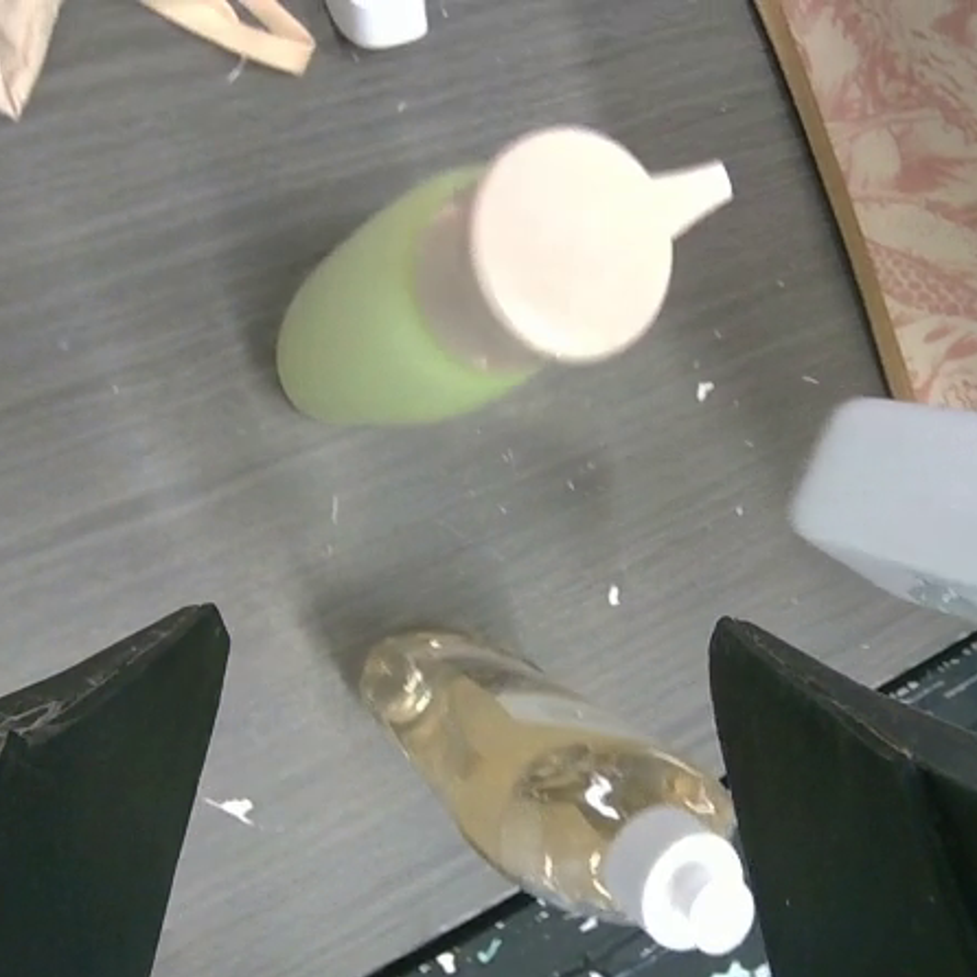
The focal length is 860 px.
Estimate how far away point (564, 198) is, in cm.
17.7
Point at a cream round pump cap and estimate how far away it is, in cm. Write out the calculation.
Location: (572, 224)
Edges: (513, 336), (627, 152)
Span in the image = √((627 − 513)² + (336 − 152)²) = 216 px
True span ≈ 4.7 cm
Distance = focal length × true span / span in the image = 860 × 4.7 / 216 = 18.7 cm
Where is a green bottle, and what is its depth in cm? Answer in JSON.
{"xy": [518, 263], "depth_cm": 17.5}
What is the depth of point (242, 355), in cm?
33.1
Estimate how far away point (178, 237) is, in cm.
31.8
